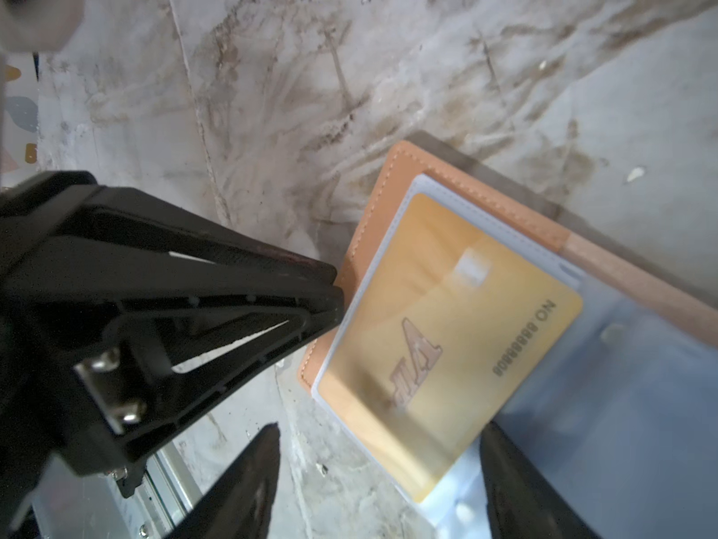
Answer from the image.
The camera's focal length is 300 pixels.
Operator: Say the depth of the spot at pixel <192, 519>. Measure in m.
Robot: ~0.064 metres.
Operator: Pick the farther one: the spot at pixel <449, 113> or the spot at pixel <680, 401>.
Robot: The spot at pixel <449, 113>.
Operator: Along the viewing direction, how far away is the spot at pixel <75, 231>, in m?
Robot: ~0.090 metres.
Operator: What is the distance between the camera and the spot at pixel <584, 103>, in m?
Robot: ~0.074 metres.
